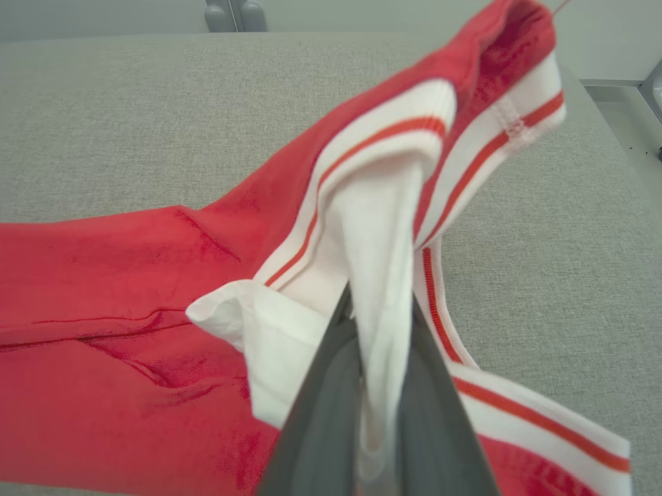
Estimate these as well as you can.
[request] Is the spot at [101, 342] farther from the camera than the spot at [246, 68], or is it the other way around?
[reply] spot at [246, 68]
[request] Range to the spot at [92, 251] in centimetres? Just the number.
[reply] 21.9
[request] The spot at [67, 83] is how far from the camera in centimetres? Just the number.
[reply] 31.0
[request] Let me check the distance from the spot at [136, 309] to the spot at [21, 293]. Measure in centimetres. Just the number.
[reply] 7.3
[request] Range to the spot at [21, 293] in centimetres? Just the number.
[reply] 21.5
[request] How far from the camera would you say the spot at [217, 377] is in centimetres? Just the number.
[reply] 19.2
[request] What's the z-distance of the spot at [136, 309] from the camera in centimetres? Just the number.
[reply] 21.0
